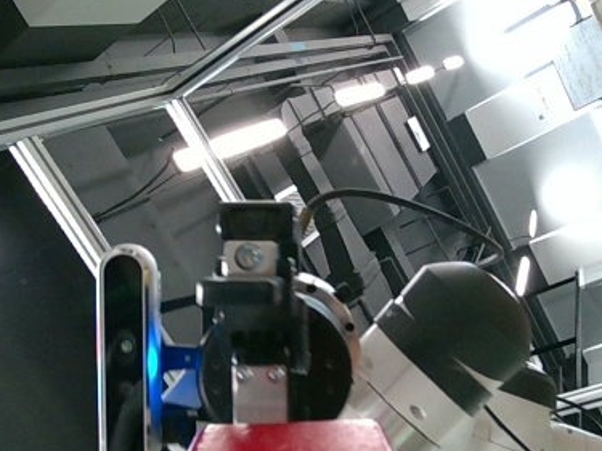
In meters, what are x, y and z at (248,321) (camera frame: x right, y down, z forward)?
(-0.019, 0.035, 0.223)

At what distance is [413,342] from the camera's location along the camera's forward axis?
15.02 inches

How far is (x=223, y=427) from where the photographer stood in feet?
0.55

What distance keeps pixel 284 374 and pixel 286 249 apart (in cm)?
4.7

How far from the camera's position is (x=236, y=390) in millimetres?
231

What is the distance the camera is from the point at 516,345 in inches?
14.57

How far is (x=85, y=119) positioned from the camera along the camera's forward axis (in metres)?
1.26

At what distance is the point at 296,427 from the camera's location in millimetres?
167

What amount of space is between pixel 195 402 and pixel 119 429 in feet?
0.13

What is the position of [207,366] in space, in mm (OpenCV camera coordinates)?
(-39, 60, 261)

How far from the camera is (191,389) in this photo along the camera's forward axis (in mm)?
321

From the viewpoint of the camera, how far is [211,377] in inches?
10.21

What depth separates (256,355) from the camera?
0.23 m

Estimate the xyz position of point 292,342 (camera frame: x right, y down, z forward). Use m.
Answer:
(-0.003, 0.043, 0.227)
